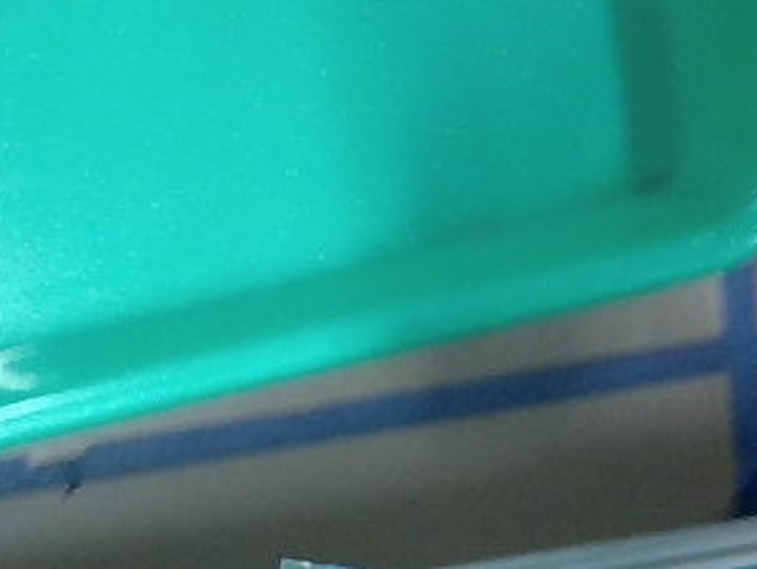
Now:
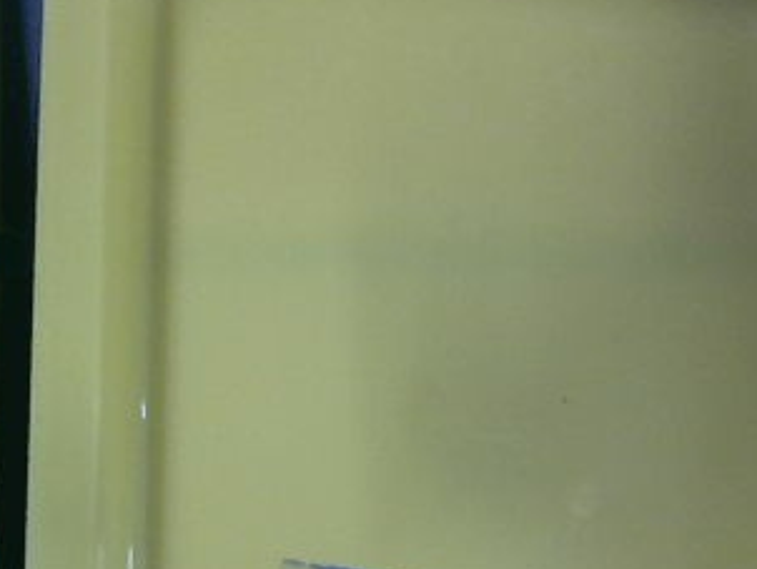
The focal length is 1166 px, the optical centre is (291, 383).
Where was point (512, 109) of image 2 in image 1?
out of view
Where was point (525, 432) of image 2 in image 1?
out of view
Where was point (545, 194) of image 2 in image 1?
out of view
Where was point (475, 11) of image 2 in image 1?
out of view
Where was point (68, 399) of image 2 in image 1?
out of view
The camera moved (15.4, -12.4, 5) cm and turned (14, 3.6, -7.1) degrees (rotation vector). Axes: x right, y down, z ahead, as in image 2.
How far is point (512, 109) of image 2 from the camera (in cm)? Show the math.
Same point in image 1: out of view, so can't triangulate
Estimated depth ≈ 29.0 cm
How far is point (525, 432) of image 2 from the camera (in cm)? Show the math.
Same point in image 1: out of view, so can't triangulate
Estimated depth ≈ 28.4 cm
